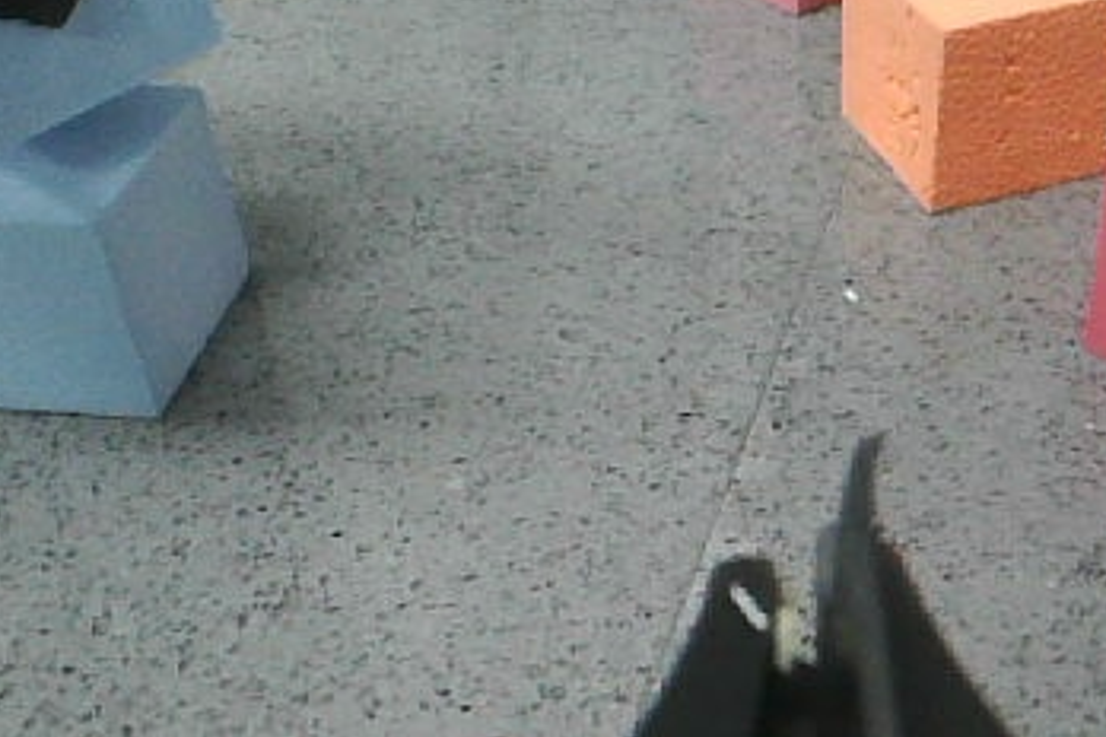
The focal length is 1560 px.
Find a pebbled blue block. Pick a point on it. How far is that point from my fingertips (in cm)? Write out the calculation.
Where the fingertips would meet: at (821, 675), depth ≈ 11.7 cm
Pebbled blue block: at (61, 274), depth ≈ 35.8 cm
Forward = object depth - fingertip depth = 35.8 - 11.7 = 24.1 cm
Right of the fingertips ≈ -16.6 cm
Down from the fingertips ≈ -2.5 cm
Total distance = sqrt(forward^2 + right^2 + down^2) = sqrt(24.1^2 + (-16.6)^2 + (-2.5)^2) = 29.4 cm
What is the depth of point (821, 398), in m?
0.388
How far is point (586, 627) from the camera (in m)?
0.331
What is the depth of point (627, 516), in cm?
35.7
